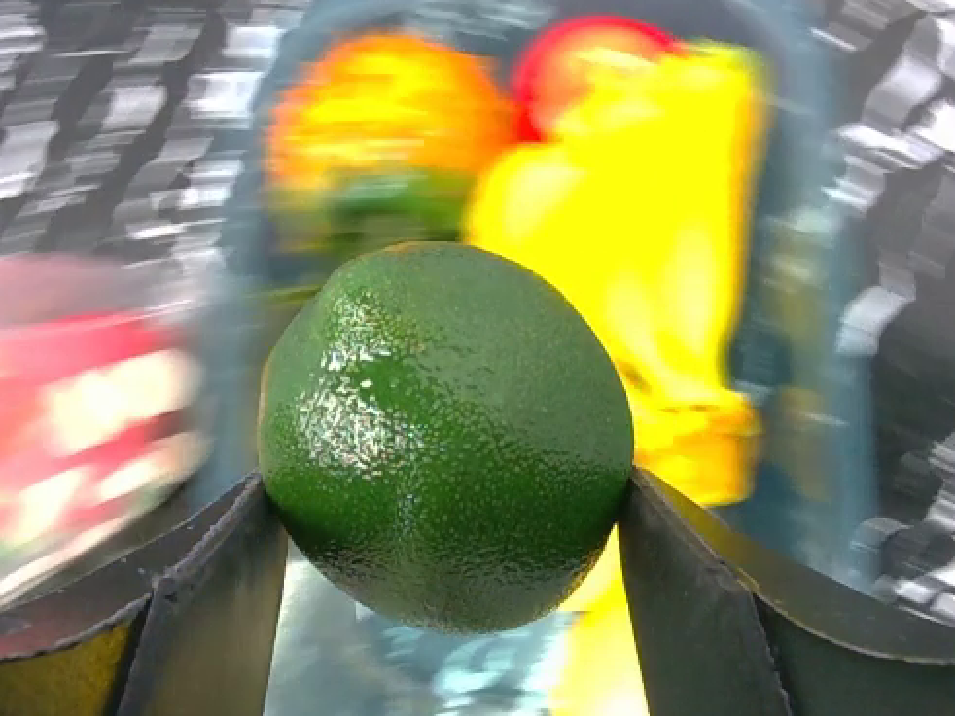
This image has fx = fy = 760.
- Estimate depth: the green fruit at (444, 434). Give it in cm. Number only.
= 11.6
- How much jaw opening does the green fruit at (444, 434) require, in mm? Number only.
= 66
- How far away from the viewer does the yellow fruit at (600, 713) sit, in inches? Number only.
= 11.7
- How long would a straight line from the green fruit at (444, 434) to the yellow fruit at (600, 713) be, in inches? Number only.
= 8.9
